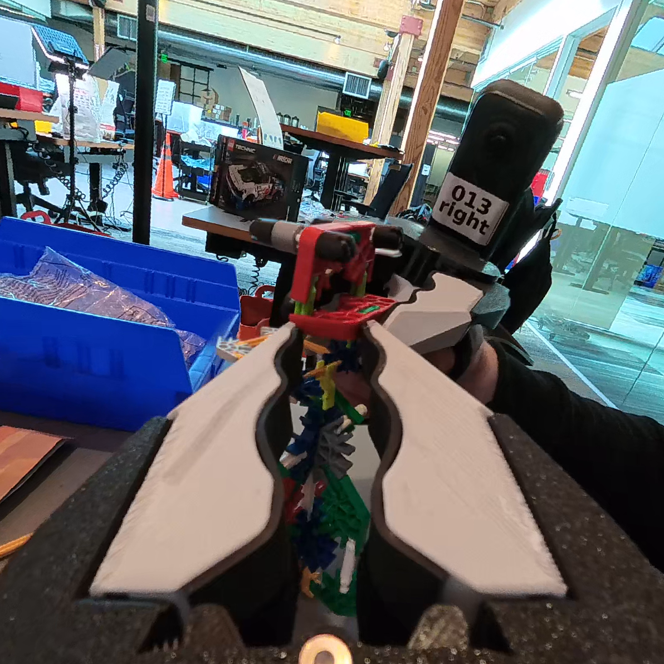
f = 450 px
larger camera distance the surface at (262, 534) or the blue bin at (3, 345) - the blue bin at (3, 345)
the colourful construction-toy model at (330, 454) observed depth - 0.171 meters
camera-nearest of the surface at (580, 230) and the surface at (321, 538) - the surface at (321, 538)
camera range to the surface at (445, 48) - 3.547 meters
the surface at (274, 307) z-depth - 1.815 meters
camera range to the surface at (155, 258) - 0.506 meters
